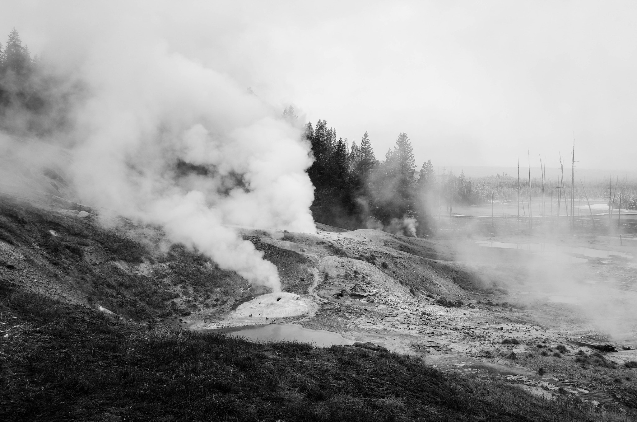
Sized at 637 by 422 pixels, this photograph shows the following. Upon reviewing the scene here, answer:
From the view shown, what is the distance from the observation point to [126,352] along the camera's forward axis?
8.47 metres

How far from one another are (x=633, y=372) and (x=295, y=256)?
58.6 feet

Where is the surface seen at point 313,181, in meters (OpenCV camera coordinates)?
(-0.80, -4.88, 57.50)

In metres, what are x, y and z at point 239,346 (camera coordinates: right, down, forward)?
(-2.45, 4.16, 10.68)

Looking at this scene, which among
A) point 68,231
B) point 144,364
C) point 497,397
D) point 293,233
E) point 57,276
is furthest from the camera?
point 293,233

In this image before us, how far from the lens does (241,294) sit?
20.2 m

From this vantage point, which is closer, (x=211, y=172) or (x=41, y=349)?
(x=41, y=349)

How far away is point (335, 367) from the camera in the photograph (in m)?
10.3

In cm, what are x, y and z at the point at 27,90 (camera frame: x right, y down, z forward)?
(-3336, -1383, 3978)

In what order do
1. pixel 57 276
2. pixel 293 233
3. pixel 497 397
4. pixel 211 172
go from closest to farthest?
1. pixel 497 397
2. pixel 57 276
3. pixel 293 233
4. pixel 211 172

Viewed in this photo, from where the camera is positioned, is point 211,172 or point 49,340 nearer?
point 49,340

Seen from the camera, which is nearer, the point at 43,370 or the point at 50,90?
the point at 43,370

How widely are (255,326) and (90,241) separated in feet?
35.8

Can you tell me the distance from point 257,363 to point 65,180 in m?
26.7

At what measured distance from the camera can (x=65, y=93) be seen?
3709cm

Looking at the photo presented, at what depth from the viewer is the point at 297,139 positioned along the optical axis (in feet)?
110

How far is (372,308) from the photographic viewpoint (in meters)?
19.1

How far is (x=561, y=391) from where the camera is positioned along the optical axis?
11258 millimetres

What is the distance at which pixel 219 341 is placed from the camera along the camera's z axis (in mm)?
10758

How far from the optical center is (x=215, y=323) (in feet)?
52.2

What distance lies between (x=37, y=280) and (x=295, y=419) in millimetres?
12306

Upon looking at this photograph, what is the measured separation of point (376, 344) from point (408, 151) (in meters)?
51.5

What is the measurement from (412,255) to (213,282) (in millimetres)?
19227
